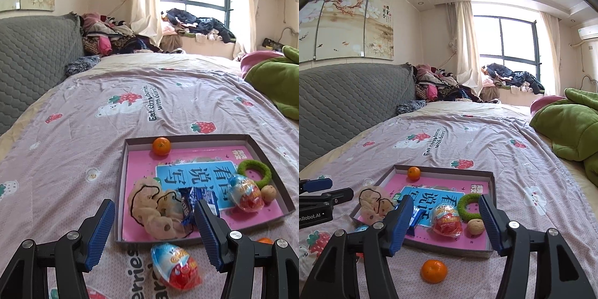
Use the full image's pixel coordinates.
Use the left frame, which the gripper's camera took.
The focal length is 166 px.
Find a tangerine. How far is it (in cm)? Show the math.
Location: (162, 146)
Opposite edges: (161, 136), (161, 156)
Size in the image = 156 - 136 = 20 px
True size: about 4.0 cm
Distance from the camera = focal length * true size / size in the image = 166 * 4.0 / 20 = 33.2 cm
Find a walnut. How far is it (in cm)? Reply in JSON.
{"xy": [269, 193], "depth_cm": 23.9}
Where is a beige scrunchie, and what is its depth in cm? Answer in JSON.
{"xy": [152, 211], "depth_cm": 19.9}
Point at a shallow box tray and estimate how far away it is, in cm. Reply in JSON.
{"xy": [236, 155], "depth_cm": 34.8}
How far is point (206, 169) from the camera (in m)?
0.32
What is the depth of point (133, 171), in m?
0.32
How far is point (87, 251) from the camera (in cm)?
6.6
